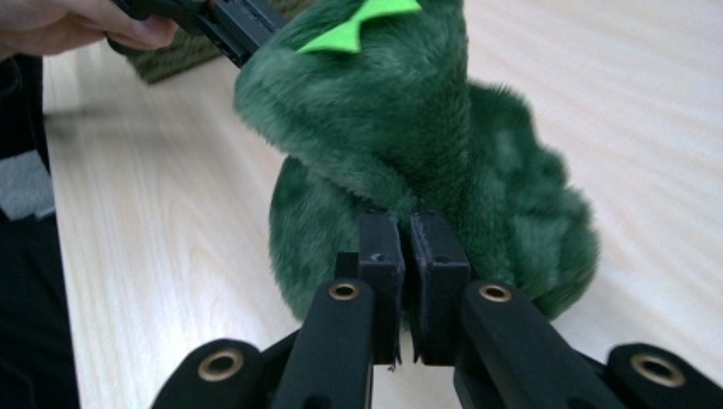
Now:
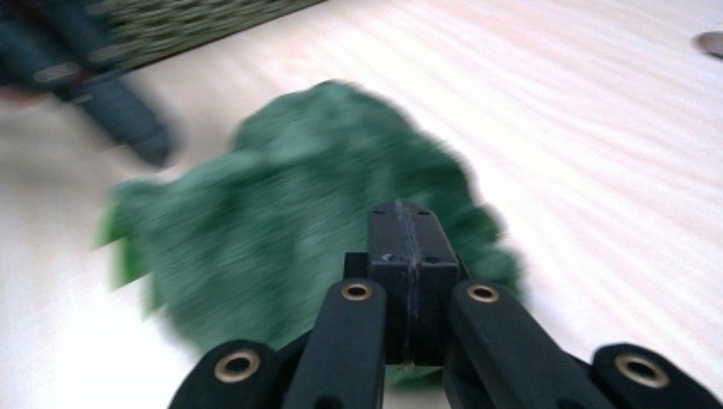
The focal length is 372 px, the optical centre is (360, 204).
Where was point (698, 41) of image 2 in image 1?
out of view
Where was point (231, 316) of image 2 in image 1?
[324, 272]
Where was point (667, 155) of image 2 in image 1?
out of view
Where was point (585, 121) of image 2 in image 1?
[664, 100]
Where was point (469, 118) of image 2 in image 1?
[536, 98]
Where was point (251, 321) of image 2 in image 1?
hidden
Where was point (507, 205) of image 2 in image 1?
[580, 183]
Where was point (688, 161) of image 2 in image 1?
out of view
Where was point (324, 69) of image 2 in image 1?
hidden
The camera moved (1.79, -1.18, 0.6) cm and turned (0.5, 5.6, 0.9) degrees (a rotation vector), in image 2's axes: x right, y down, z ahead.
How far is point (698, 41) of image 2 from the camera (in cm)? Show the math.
Same point in image 1: out of view, so can't triangulate
Estimated depth ≈ 29.6 cm
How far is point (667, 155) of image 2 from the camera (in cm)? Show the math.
Same point in image 1: out of view, so can't triangulate
Estimated depth ≈ 22.3 cm
